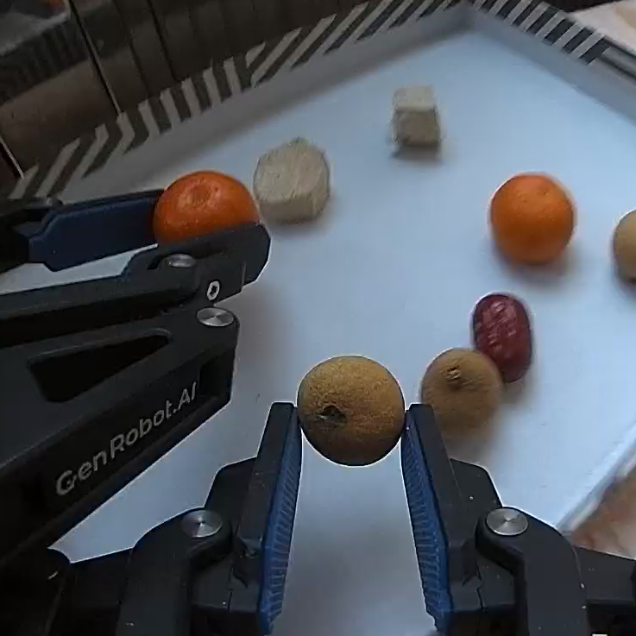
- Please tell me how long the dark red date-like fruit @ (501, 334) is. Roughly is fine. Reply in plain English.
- 0.03 metres.
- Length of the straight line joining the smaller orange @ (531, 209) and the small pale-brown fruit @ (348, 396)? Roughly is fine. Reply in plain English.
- I'd say 0.10 metres.
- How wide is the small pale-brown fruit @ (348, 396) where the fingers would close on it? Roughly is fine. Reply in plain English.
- Around 0.02 metres across.
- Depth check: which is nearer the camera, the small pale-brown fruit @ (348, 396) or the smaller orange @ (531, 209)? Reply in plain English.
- The closer one is the small pale-brown fruit.
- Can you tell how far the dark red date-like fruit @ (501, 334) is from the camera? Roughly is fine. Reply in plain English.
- Its depth is about 0.15 metres.
